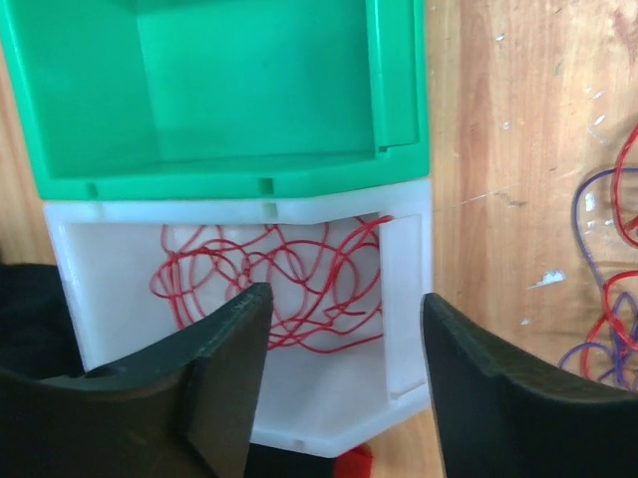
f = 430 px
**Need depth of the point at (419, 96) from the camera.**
181 millimeters

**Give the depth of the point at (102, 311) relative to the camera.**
232 millimeters

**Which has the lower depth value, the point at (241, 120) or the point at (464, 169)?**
the point at (464, 169)

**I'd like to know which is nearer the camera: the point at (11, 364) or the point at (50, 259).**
the point at (11, 364)

